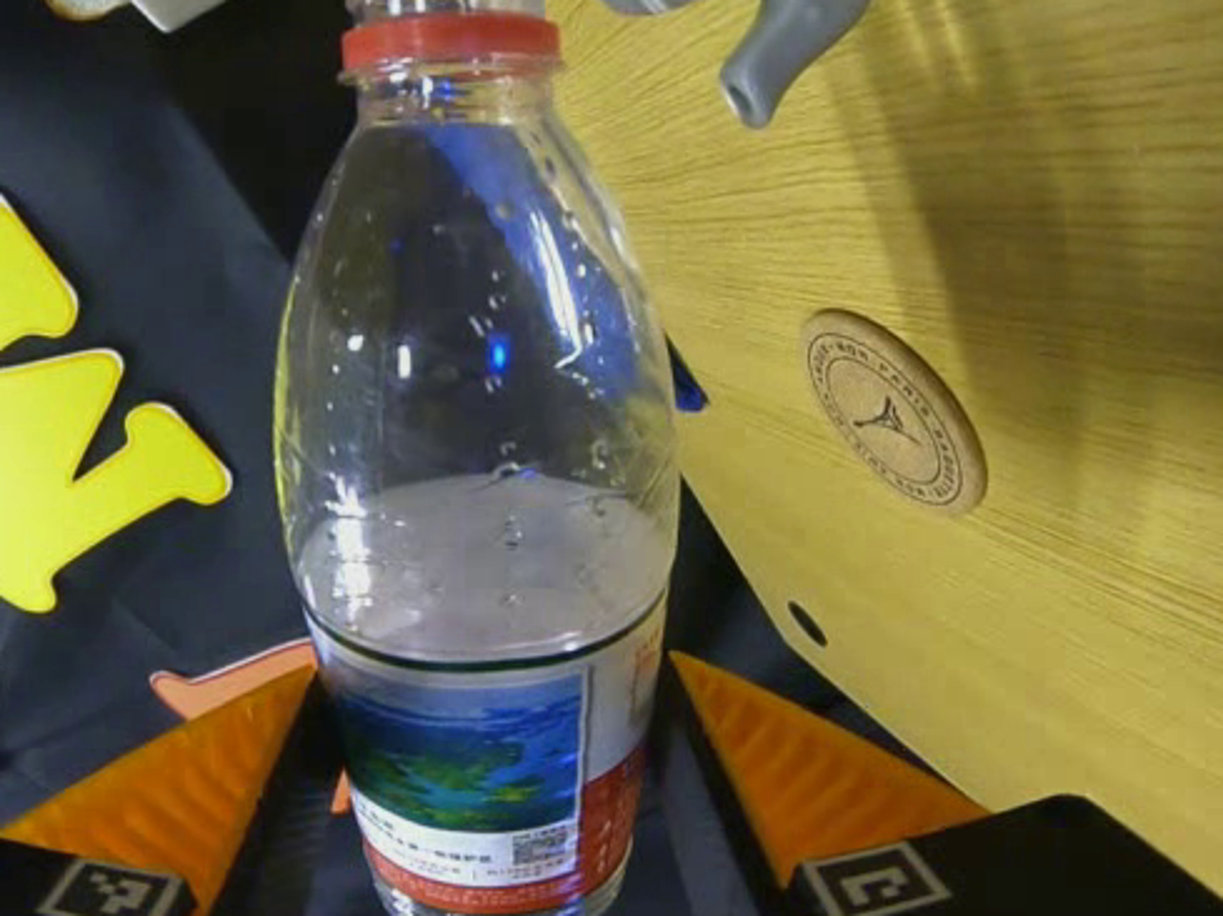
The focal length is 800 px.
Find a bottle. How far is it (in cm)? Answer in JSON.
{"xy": [476, 461], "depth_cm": 9.6}
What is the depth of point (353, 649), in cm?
10.4
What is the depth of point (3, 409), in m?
0.595
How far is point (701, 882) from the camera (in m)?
0.086
